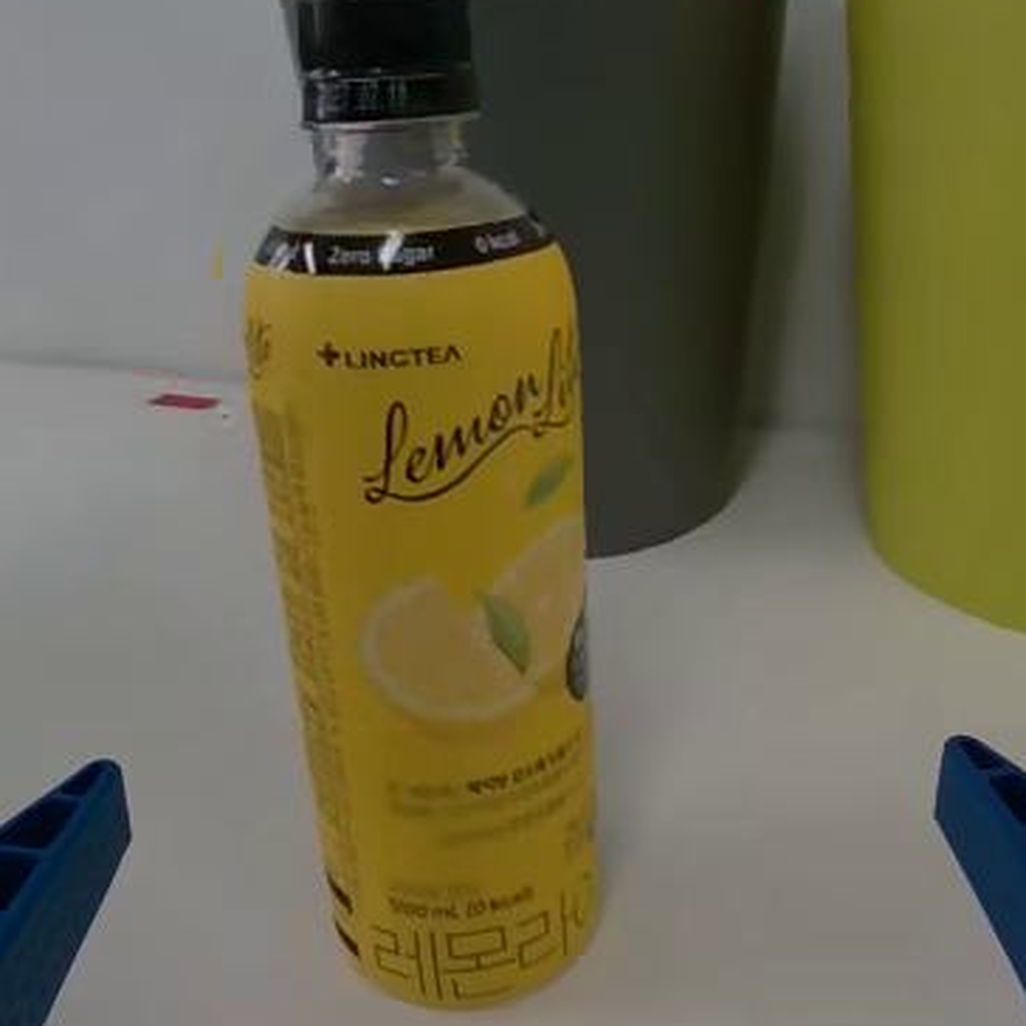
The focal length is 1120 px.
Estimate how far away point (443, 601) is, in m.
0.197
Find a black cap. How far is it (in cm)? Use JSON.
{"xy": [353, 54], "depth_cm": 18.0}
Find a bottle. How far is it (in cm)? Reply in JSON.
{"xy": [412, 376], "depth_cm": 18.1}
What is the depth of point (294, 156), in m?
0.619
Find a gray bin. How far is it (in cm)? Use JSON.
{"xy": [638, 100], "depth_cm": 36.3}
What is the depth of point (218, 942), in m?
0.262
